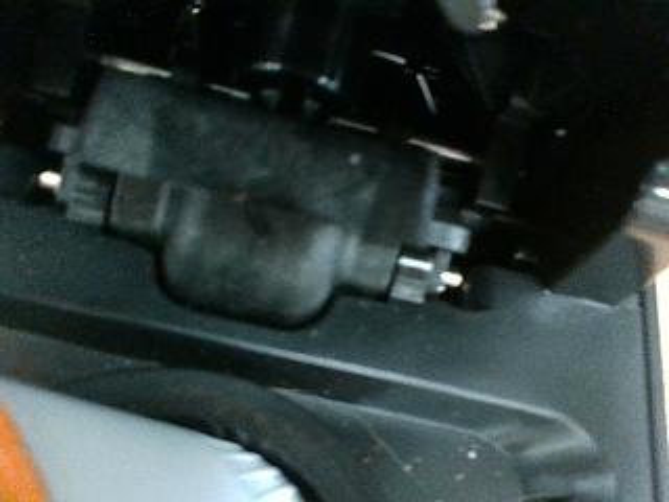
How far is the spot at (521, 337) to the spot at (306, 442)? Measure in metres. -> Looks like 0.03 metres.
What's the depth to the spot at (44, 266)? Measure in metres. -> I'd estimate 0.08 metres.
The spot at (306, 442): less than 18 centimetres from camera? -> yep
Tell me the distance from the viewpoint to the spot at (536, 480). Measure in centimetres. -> Around 9 centimetres.
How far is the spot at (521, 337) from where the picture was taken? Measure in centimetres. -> Estimated at 9 centimetres.
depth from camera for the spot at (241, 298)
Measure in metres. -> About 0.08 metres.
